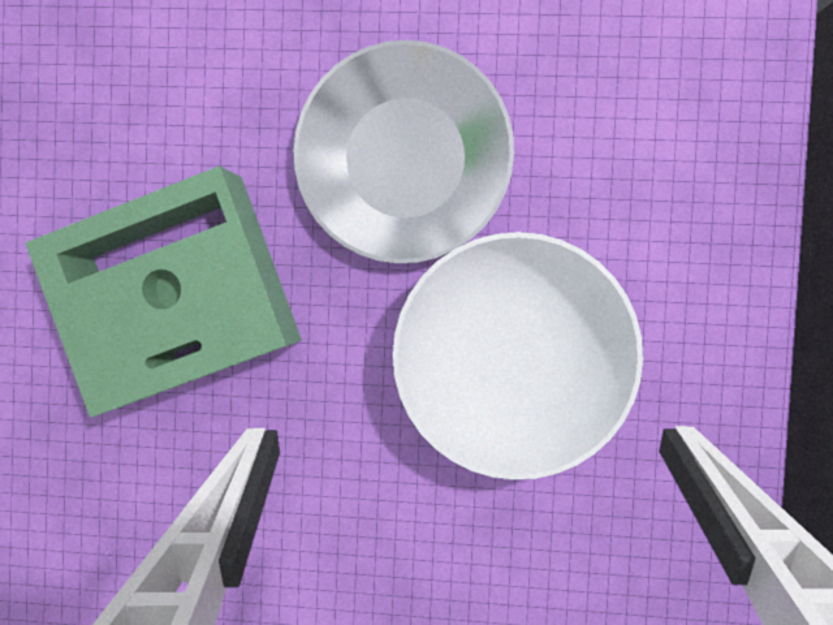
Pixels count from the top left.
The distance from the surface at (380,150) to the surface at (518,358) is 7.3 inches.
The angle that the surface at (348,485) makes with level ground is 0 degrees.
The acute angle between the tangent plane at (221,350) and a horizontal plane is 0 degrees.
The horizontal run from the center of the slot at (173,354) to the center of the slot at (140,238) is 3.3 inches.
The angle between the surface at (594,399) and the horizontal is 58 degrees.
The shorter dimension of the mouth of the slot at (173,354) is 0.3 inches.
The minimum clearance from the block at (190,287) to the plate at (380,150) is 1.7 inches.
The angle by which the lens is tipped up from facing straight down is 4 degrees.
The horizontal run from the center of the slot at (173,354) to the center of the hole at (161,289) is 1.8 inches.
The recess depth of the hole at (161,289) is 0.8 inches.
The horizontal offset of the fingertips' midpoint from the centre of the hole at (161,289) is 8.4 inches.
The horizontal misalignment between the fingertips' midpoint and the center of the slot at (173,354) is 8.0 inches.
